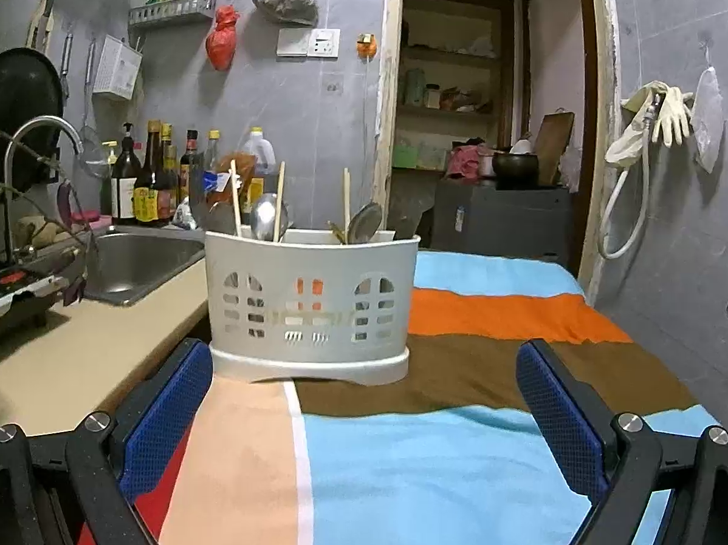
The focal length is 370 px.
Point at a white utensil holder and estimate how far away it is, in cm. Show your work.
Location: (309, 305)
Endpoints: (209, 303), (409, 308)
Size in pixels = sqrt((409 - 209)**2 + (308 - 303)**2) = 200 px
Actual size ~ 17.3 cm
Depth = focal length * actual size / size in pixels = 370 * 17.3 / 200 = 32.0 cm
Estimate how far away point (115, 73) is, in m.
0.738
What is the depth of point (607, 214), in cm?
86.9
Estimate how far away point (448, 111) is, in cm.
218.5
